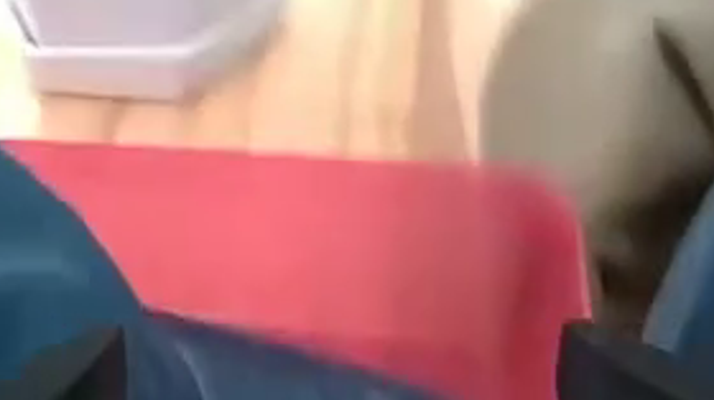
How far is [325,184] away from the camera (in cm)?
21.7

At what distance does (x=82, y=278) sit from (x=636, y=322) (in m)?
0.171

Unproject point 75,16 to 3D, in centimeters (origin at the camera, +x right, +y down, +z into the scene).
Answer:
(-10.8, -7.0, 30.7)

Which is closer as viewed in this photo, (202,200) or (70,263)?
(70,263)

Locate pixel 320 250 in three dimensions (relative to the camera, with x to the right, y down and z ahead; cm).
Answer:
(-1.1, 1.4, 22.8)

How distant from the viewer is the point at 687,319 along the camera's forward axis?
0.472 ft

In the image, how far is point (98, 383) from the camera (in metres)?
0.090

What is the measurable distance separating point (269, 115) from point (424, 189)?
0.132 m

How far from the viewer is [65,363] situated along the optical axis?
8.7 cm

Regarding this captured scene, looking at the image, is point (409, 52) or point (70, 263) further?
point (409, 52)

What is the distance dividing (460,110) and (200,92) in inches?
4.17

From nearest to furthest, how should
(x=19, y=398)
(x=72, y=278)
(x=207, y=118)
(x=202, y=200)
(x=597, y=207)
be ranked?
(x=19, y=398) → (x=72, y=278) → (x=202, y=200) → (x=597, y=207) → (x=207, y=118)

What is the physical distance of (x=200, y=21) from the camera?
0.323 metres

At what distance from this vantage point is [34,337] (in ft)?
0.538

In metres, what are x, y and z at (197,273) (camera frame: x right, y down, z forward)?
(-0.046, 0.021, 0.235)

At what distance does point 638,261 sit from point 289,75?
159 millimetres

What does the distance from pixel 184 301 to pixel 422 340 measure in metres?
0.070

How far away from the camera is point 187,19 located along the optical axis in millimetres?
319

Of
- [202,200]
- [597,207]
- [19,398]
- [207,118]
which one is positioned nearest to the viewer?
[19,398]

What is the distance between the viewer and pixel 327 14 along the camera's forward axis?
0.380m

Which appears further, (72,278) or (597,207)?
(597,207)

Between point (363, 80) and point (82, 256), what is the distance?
194 millimetres

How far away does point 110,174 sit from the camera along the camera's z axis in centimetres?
21.8
